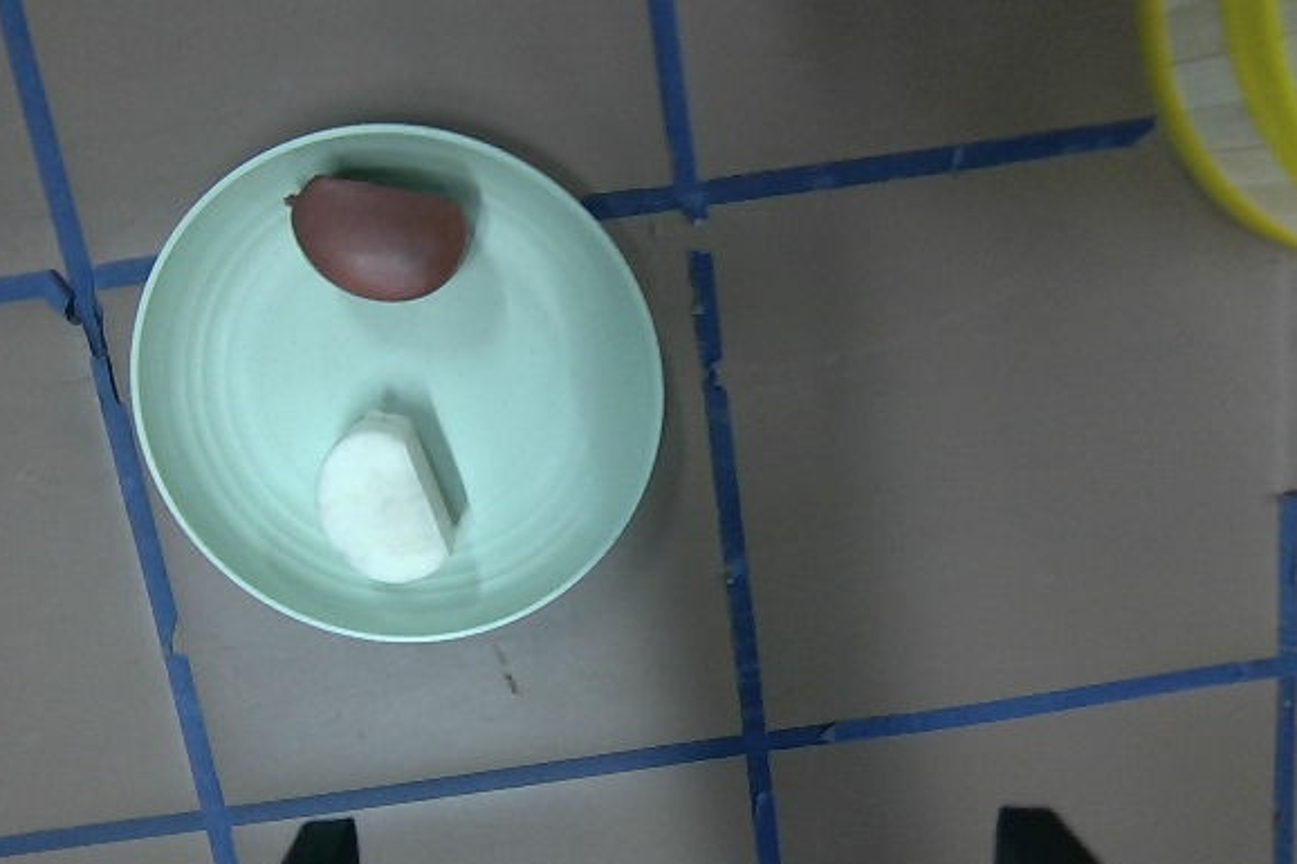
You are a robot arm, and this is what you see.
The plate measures 197 mm across.
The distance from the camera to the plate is 415 mm.
